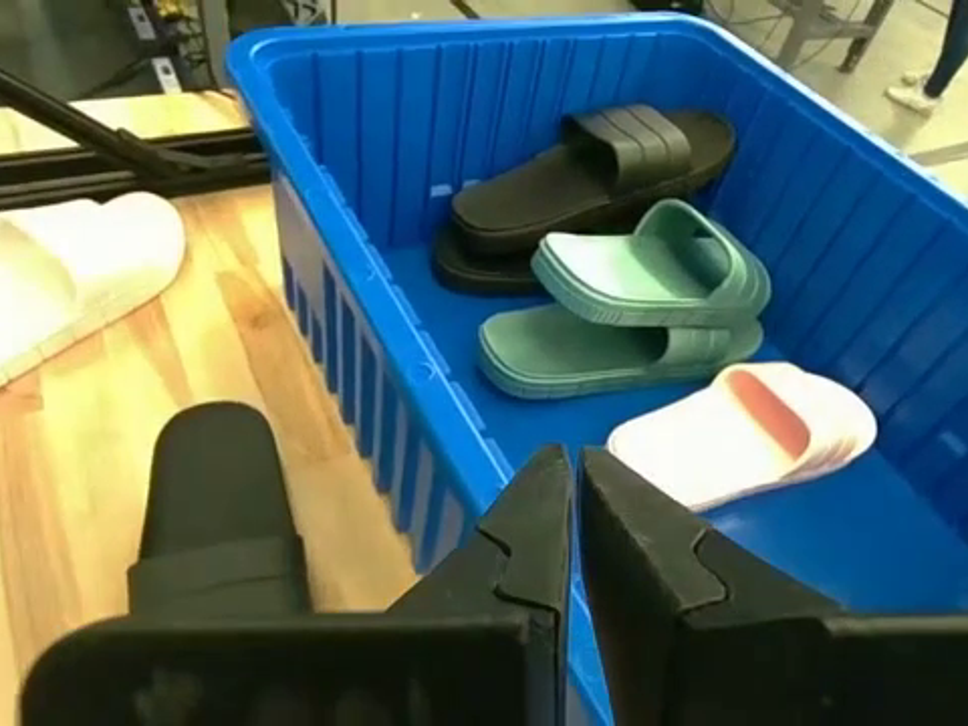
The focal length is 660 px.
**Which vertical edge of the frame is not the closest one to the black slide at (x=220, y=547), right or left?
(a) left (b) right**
b

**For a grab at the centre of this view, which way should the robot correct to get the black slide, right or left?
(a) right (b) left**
b

